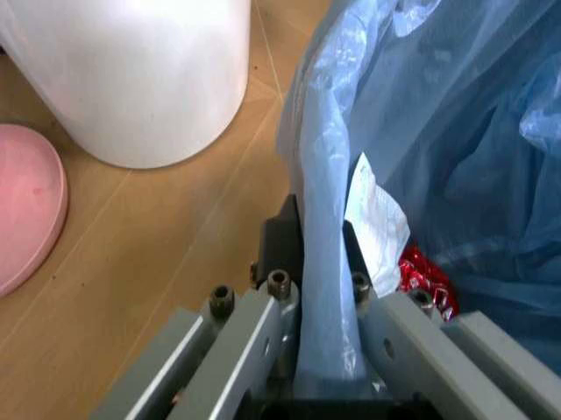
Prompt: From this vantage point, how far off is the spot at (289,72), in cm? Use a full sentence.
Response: Relative to the camera, the spot at (289,72) sits at a depth of 56.0 centimetres.

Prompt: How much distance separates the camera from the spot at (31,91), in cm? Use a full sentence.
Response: Relative to the camera, the spot at (31,91) sits at a depth of 48.5 centimetres.

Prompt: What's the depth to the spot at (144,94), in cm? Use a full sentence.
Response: Relative to the camera, the spot at (144,94) sits at a depth of 35.2 centimetres.

